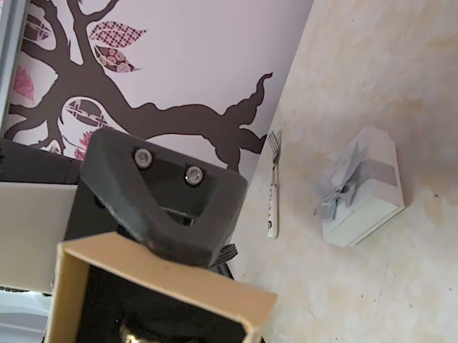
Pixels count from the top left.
**Quick one: depth of the box at pixel column 364, row 200?**
Its depth is about 34.3 centimetres.

**With the gripper opened to 3 centimetres, will the box at pixel column 364, row 200 fit between the fingers?**
Nope.

